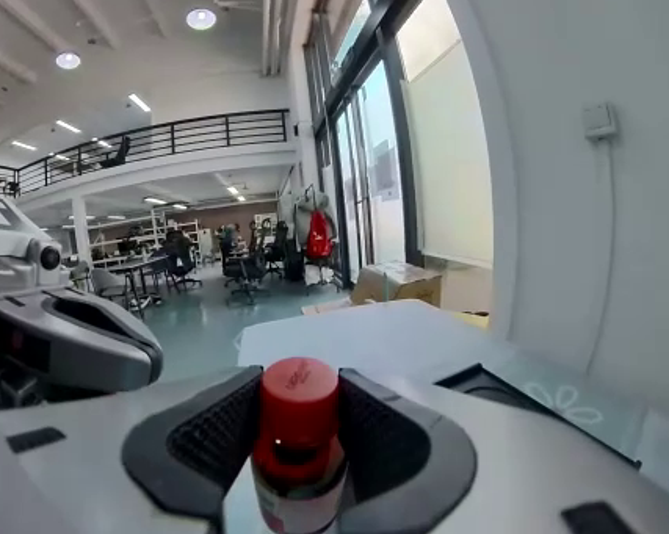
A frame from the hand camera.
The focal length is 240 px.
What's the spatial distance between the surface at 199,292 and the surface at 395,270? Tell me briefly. Best guess: 12.2 ft.
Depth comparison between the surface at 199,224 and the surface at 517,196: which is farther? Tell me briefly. I'd go with the surface at 199,224.
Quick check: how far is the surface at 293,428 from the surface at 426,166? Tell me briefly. That's roughly 5.8 ft.
